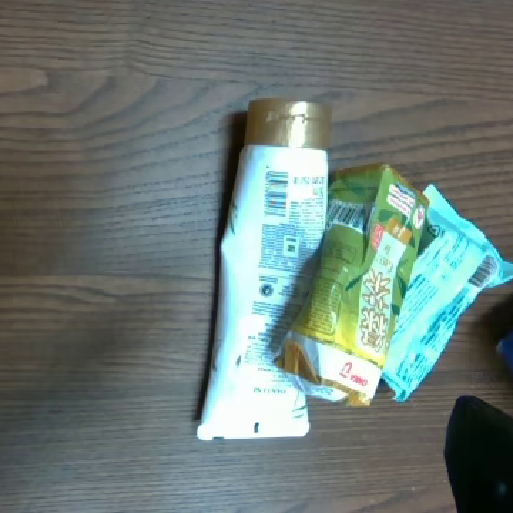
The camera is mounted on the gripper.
Where, right or left, would the teal packet at pixel <459, 265> be in a left-right mirrored copy of the picture?
Answer:
left
If the white barcode at pixel <275, 178> tows the teal packet at pixel <459, 265> behind it, which way is the pair heading in the image, left or right?
Answer:
left
If a level laser beam moves upward across the image from its bottom, which of the white barcode at pixel <275, 178> or the green packet at pixel <339, 335> does it cross first?
Answer:
the green packet
